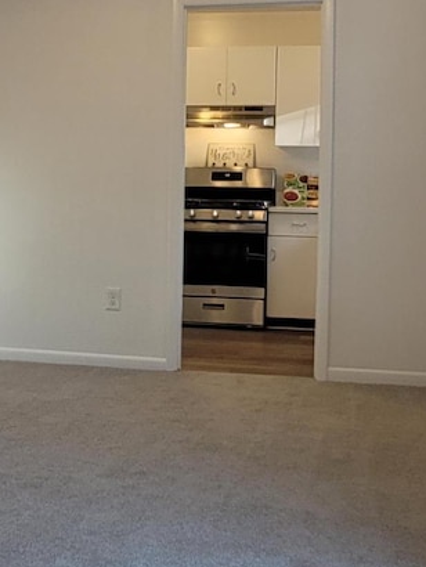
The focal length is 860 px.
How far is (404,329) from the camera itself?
457 cm

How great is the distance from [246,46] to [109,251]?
2.50 meters

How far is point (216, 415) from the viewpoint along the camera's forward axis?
3.87 m

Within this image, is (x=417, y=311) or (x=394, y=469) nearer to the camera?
(x=394, y=469)

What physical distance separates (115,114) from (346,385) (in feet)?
6.21

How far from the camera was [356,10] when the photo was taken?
4.41 m

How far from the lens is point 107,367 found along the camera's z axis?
15.7 ft

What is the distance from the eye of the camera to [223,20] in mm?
6557

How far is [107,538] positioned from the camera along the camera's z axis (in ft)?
8.22

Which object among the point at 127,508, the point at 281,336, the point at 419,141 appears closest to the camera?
the point at 127,508

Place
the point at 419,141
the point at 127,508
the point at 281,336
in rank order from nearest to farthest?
the point at 127,508, the point at 419,141, the point at 281,336

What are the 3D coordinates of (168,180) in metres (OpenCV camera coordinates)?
(-0.25, -0.56, 4.65)

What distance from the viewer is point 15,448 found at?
328 cm

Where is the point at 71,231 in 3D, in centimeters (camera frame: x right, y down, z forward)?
(-79, -29, 477)

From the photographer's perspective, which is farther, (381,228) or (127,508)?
(381,228)

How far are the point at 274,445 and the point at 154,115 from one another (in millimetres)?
2013

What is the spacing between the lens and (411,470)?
3.20 meters

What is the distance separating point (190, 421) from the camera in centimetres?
377

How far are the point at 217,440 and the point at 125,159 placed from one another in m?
1.82

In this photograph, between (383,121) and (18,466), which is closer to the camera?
(18,466)

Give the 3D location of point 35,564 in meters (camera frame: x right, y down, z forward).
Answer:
(-0.47, 0.73, 2.31)

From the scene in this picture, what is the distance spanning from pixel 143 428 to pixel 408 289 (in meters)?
1.68

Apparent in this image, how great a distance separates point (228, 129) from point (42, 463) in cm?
401
